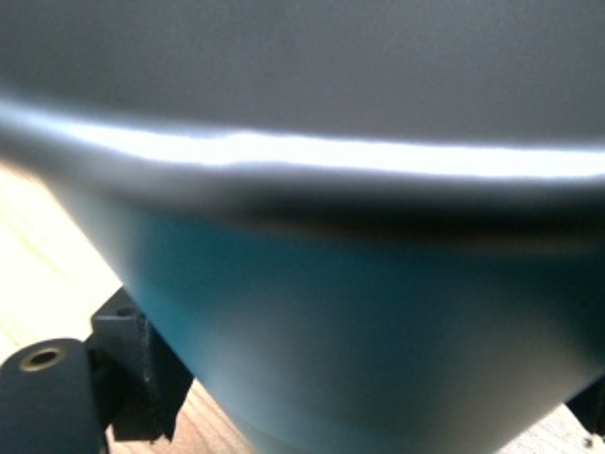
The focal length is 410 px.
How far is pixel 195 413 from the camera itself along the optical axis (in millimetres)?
125

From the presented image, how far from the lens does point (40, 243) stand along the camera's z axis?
0.18m

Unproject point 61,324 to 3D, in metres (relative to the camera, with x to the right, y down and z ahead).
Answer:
(-0.086, 0.035, 0.151)

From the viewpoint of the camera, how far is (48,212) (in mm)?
195

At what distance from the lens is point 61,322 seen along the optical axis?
0.15m

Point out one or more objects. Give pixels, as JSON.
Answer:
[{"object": "cup", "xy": [377, 313]}]

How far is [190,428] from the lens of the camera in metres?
0.12

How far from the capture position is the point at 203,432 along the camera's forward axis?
0.12 m

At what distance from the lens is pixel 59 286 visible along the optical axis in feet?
0.53

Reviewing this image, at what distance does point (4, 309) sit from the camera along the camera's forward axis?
156 millimetres
